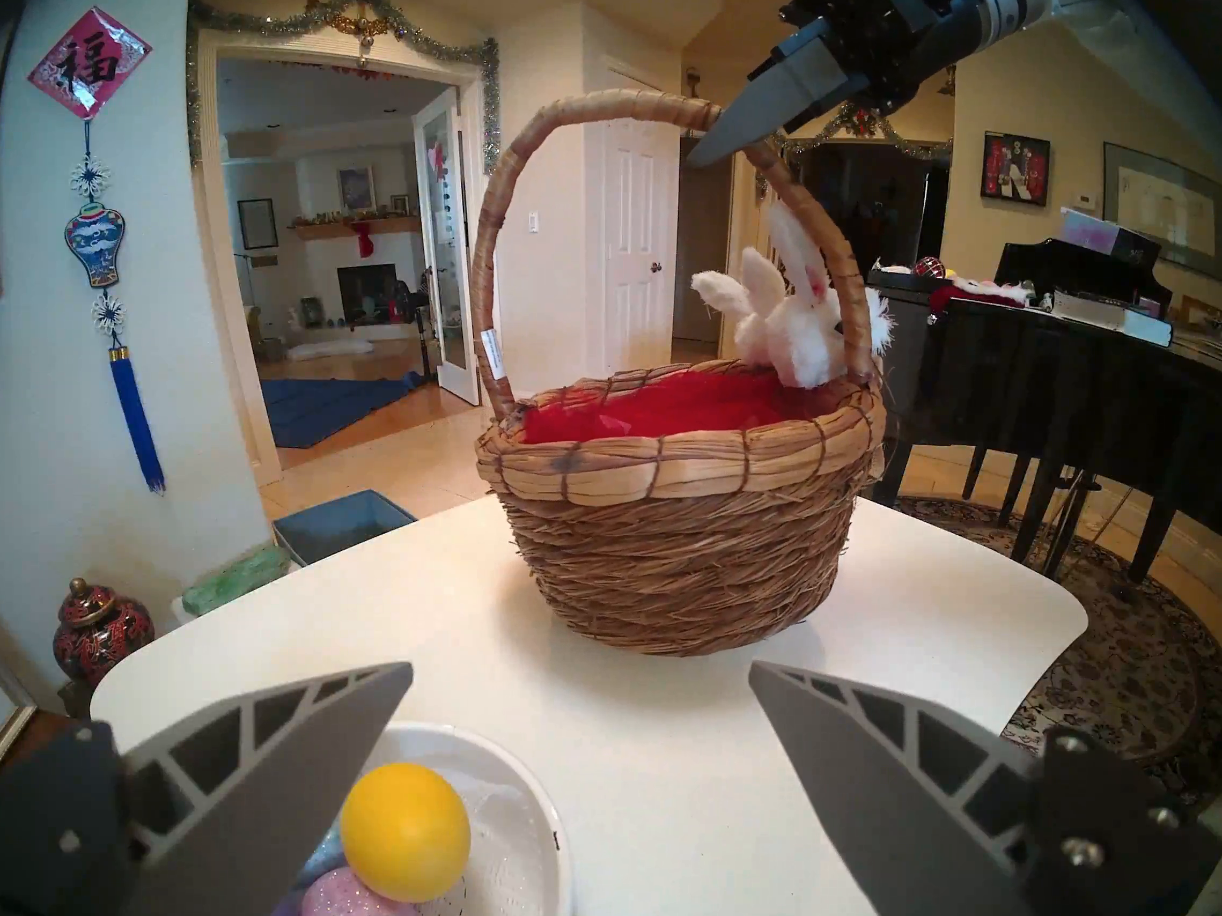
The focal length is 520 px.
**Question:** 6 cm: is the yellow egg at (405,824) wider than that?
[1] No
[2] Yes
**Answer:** 1

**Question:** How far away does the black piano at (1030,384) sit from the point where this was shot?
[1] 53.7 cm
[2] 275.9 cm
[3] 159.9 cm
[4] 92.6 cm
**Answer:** 4

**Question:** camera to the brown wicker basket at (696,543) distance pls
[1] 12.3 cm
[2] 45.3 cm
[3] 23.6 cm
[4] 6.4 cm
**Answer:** 3

